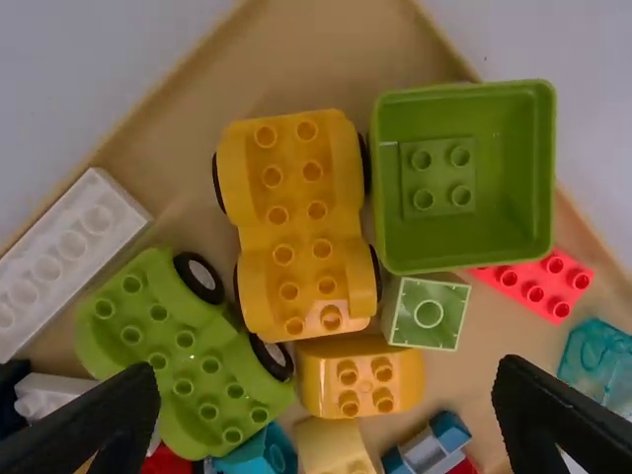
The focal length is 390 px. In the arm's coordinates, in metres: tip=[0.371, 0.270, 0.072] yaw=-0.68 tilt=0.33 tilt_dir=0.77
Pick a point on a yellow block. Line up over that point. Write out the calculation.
Yellow block: pixel (288, 168)
Where the gripper would land: (318, 299)
Gap right in the image ≈ -0.011 m
Gap up in the image ≈ 0.055 m
Image right, in the arm's axes = (cos(yaw), sin(yaw)) = (cos(-0.68), sin(-0.68)) = (0.778, -0.629)
Image up, in the arm's axes = (-sin(yaw), cos(yaw)) = (0.629, 0.778)
Move = gap right * image right + gap up * image up = -0.011 * (0.778, -0.629) + 0.055 * (0.629, 0.778) = (0.026, 0.050) m
New position = tip + move = (0.371, 0.270) + (0.026, 0.050) = (0.397, 0.320) m
Distance to move = sqrt(0.026^2 + 0.050^2) = 0.056 m
Lined up already (within 0.02 m)? 0.056 >= 0.02, so no
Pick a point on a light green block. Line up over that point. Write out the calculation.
Light green block: pixel (425, 310)
Where the gripper would land: (318, 299)
Gap right in the image ≈ 0.049 m
Gap up in the image ≈ -0.008 m
Image right, in the arm's axes = (cos(yaw), sin(yaw)) = (cos(-0.68), sin(-0.68)) = (0.778, -0.629)
Image up, in the arm's axes = (-sin(yaw), cos(yaw)) = (0.629, 0.778)
Move = gap right * image right + gap up * image up = 0.049 * (0.778, -0.629) + (-0.008) * (0.629, 0.778) = (0.033, -0.037) m
New position = tip + move = (0.371, 0.270) + (0.033, -0.037) = (0.404, 0.233) m
Distance to move = sqrt(0.033^2 + (-0.037)^2) = 0.050 m
Lined up already (within 0.02 m)? 0.050 >= 0.02, so no
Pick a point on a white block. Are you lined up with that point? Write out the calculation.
White block: pixel (95, 217)
Where the gripper would land: (318, 299)
Gap right in the image ≈ -0.098 m
Gap up in the image ≈ 0.035 m
Image right, in the arm's axes = (cos(yaw), sin(yaw)) = (cos(-0.68), sin(-0.68)) = (0.778, -0.629)
Image up, in the arm's axes = (-sin(yaw), cos(yaw)) = (0.629, 0.778)
Move = gap right * image right + gap up * image up = -0.098 * (0.778, -0.629) + 0.035 * (0.629, 0.778) = (-0.054, 0.089) m
New position = tip + move = (0.371, 0.270) + (-0.054, 0.089) = (0.317, 0.359) m
Distance to move = sqrt((-0.054)^2 + 0.089^2) = 0.104 m
Lined up (within 0.02 m)? 0.104 >= 0.02, so no
